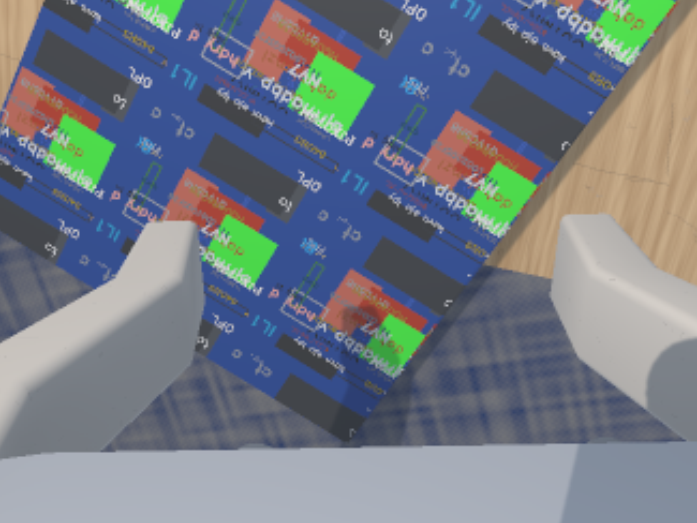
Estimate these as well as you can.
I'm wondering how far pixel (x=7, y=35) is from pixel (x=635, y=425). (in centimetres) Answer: 25.8
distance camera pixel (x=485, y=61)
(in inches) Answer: 9.2
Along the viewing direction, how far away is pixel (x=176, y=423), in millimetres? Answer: 330
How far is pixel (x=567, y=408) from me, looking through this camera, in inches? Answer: 11.6
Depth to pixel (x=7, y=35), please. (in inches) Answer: 10.8
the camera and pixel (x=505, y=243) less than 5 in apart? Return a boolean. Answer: False
